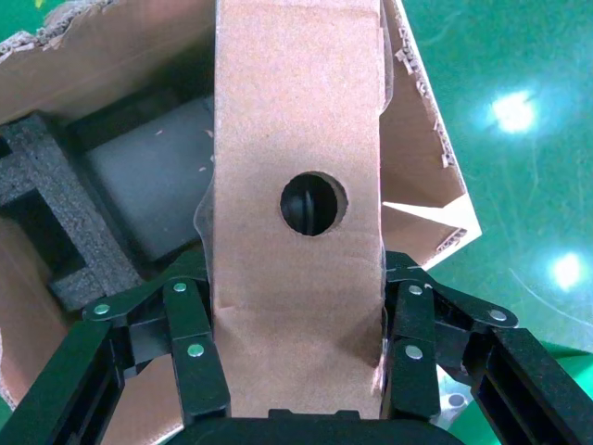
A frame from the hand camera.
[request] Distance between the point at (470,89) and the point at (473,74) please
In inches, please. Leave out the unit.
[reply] 0.8
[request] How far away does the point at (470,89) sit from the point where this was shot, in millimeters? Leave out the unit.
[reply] 594
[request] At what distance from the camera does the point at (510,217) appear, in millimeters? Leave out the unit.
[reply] 649
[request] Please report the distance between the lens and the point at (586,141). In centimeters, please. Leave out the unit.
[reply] 66.3
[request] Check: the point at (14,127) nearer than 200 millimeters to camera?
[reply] Nope.
